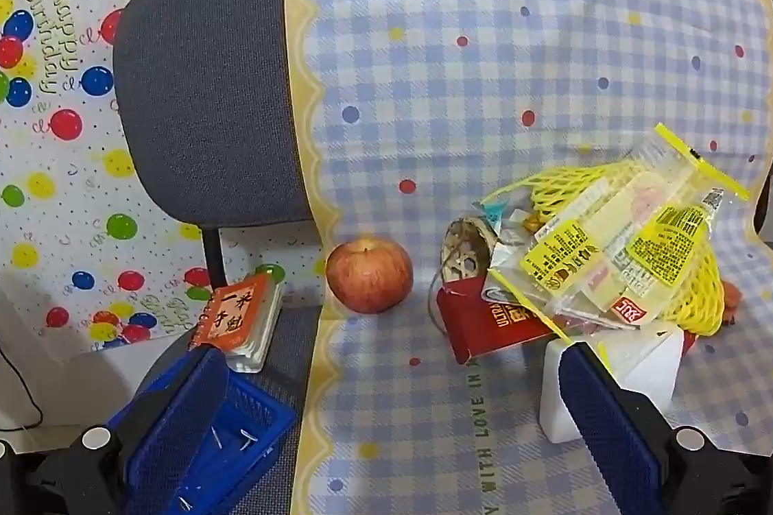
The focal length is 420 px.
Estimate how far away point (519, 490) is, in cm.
23.5
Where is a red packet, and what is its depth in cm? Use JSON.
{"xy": [491, 330], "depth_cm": 27.2}
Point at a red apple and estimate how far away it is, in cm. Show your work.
Pixel: (368, 276)
Opposite edges: (331, 291), (409, 257)
Apparent span = √((409 − 331)² + (291 − 257)²) = 85 px
True span ≈ 8.1 cm
Distance = focal length × true span / apparent span = 420 × 8.1 / 85 = 40.0 cm
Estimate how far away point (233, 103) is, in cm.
34.9
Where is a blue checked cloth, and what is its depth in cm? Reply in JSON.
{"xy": [456, 450], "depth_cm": 27.2}
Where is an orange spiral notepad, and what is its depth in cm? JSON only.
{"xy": [241, 317], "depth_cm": 37.2}
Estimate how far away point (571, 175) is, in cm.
30.9
